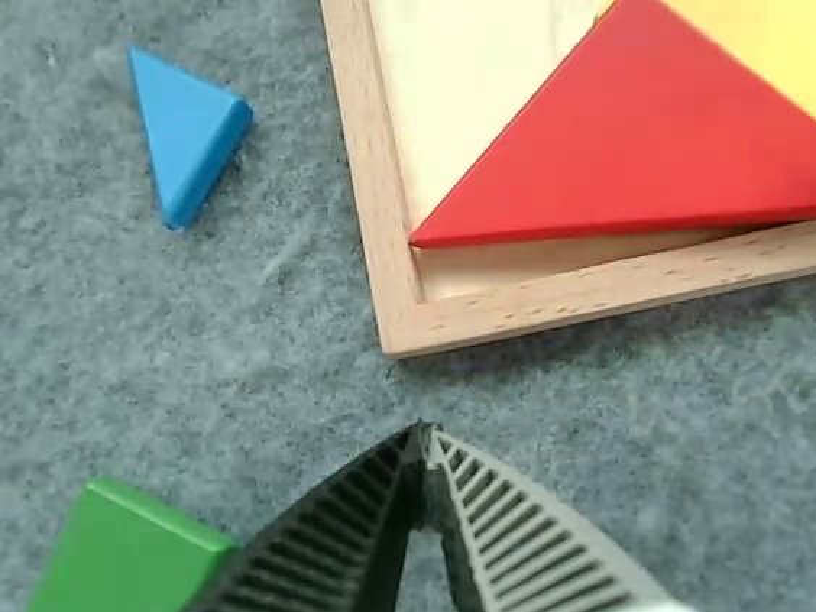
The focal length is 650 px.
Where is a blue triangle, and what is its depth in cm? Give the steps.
Position in the image: (197, 122)
Edge pixels: (147, 140), (252, 119)
Size in the image = sqrt((252 - 147)^2 + (140 - 119)^2) = 107 px
Actual size ≈ 2.4 cm
Depth = focal length * actual size / size in the image = 650 * 2.4 / 107 = 14.6 cm
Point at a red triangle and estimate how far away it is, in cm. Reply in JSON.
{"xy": [651, 133], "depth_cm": 13.2}
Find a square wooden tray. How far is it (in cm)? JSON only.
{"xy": [439, 300], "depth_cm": 13.5}
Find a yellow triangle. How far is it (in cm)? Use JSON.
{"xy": [792, 42], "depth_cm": 13.1}
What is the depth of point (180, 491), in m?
0.146
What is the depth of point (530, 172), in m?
0.135
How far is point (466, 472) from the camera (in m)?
0.109
